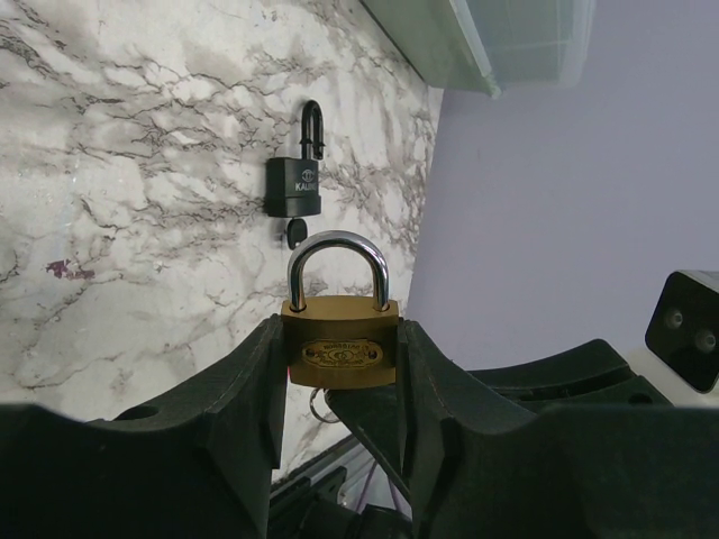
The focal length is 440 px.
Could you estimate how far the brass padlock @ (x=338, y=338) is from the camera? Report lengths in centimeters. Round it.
14 centimeters
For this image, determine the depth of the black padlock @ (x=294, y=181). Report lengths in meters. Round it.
0.36 meters
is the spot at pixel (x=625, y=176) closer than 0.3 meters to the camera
No
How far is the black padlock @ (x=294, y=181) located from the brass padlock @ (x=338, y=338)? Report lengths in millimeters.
247 millimeters
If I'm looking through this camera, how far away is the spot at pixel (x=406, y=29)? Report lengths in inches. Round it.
19 inches
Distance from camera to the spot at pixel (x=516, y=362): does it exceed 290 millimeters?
Yes
